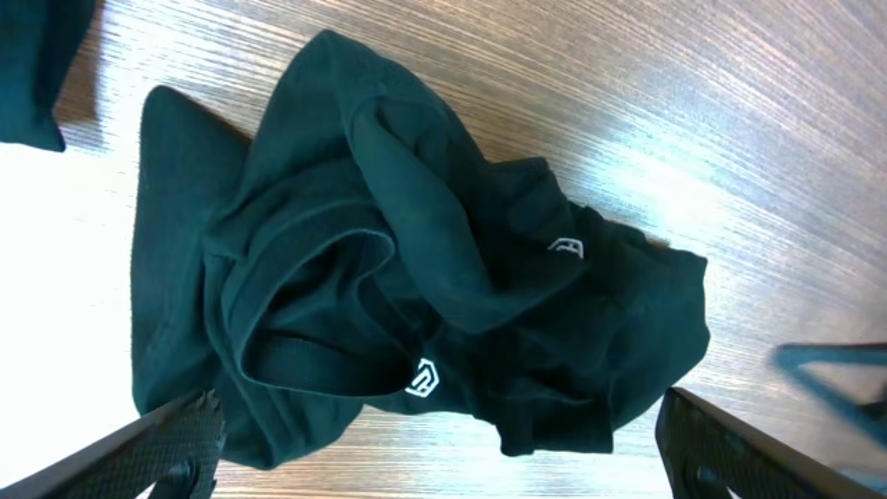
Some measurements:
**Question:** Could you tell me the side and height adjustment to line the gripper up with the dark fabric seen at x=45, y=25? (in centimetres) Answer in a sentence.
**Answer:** You'd go 14 cm left and 7 cm up.

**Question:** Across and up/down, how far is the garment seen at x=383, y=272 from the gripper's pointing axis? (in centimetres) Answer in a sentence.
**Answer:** To center the garment seen at x=383, y=272 on the tool axis, the gripper moves 3 cm left and 3 cm down.

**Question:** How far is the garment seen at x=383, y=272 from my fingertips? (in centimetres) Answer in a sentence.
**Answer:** The fingertips are 12 cm from the garment seen at x=383, y=272.

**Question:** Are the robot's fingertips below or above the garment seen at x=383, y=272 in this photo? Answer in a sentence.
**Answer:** In the photo, the robot's fingertips are below the garment seen at x=383, y=272.

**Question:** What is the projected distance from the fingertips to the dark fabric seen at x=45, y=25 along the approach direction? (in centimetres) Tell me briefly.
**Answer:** 10 cm ahead.

